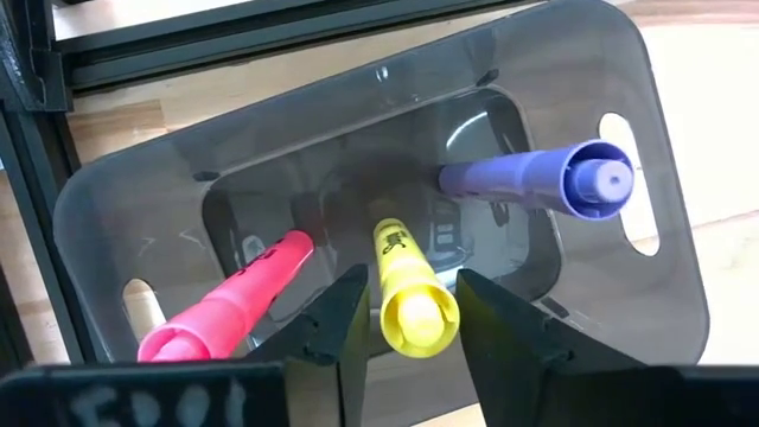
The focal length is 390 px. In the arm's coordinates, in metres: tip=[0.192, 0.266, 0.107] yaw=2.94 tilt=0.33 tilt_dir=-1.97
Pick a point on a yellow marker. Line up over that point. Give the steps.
Yellow marker: pixel (403, 267)
Going straight down, the gripper lands at: (418, 284)
Error right in the picture ≈ -0.004 m
Error up in the picture ≈ 0.006 m
Picture right, in the arm's axes = (cos(yaw), sin(yaw)) = (cos(2.94), sin(2.94)) = (-0.980, 0.200)
Picture up, in the arm's axes = (-sin(yaw), cos(yaw)) = (-0.200, -0.980)
Move = error right × picture right + error up × picture up = -0.004 × (-0.980, 0.200) + 0.006 × (-0.200, -0.980) = (0.003, -0.007) m
Target = tip + move = (0.192, 0.266) + (0.003, -0.007) = (0.195, 0.259) m
Distance to move = √(0.003² + (-0.007)²) = 0.008 m
Lined up before the move (within 0.02 m)? 0.008 < 0.02, so yes
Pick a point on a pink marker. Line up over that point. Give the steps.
Pink marker: pixel (227, 311)
Going straight down, the gripper lands at: (418, 284)
Error right in the picture ≈ -0.051 m
Error up in the picture ≈ -0.005 m
Picture right, in the arm's axes = (cos(yaw), sin(yaw)) = (cos(2.94), sin(2.94)) = (-0.980, 0.200)
Picture up, in the arm's axes = (-sin(yaw), cos(yaw)) = (-0.200, -0.980)
Move = error right × picture right + error up × picture up = -0.051 × (-0.980, 0.200) + (-0.005) × (-0.200, -0.980) = (0.051, -0.005) m
Target = tip + move = (0.192, 0.266) + (0.051, -0.005) = (0.243, 0.261) m
Distance to move = √(0.051² + (-0.005)²) = 0.051 m
Lined up before the move (within 0.02 m)? 0.051 ≥ 0.02, so no
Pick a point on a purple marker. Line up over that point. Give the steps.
Purple marker: pixel (546, 182)
Going straight down, the gripper lands at: (418, 284)
Error right in the picture ≈ 0.029 m
Error up in the picture ≈ 0.027 m
Picture right, in the arm's axes = (cos(yaw), sin(yaw)) = (cos(2.94), sin(2.94)) = (-0.980, 0.200)
Picture up, in the arm's axes = (-sin(yaw), cos(yaw)) = (-0.200, -0.980)
Move = error right × picture right + error up × picture up = 0.029 × (-0.980, 0.200) + 0.027 × (-0.200, -0.980) = (-0.034, -0.021) m
Target = tip + move = (0.192, 0.266) + (-0.034, -0.021) = (0.158, 0.245) m
Distance to move = √((-0.034)² + (-0.021)²) = 0.040 m
Lined up before the move (within 0.02 m)? 0.040 ≥ 0.02, so no
